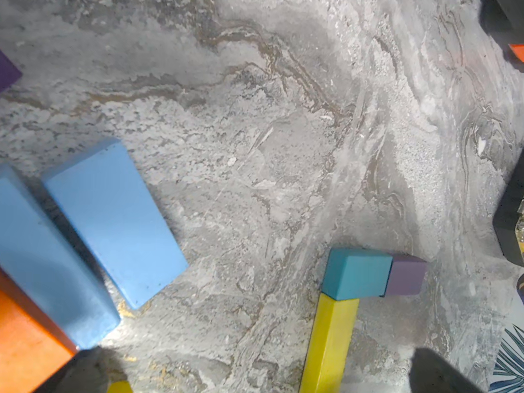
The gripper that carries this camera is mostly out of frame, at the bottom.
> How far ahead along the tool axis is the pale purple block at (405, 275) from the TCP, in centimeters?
For the fingertips to be even with the pale purple block at (405, 275), the arm must advance 14 cm.
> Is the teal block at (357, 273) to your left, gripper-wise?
no
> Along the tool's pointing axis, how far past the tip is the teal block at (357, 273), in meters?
To be level with the teal block at (357, 273), the gripper must still advance 0.11 m.
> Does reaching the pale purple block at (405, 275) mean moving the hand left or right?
To center on the pale purple block at (405, 275), the arm must translate right.
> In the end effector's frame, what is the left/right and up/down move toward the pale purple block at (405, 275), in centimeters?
In the end effector's frame, pointing the fingers straight at the pale purple block at (405, 275) calls for a shift of 12 cm right and 9 cm down.
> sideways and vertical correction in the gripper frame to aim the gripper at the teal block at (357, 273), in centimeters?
Aligning the claw with the teal block at (357, 273) in the gripper's frame takes 7 cm right and 6 cm down.
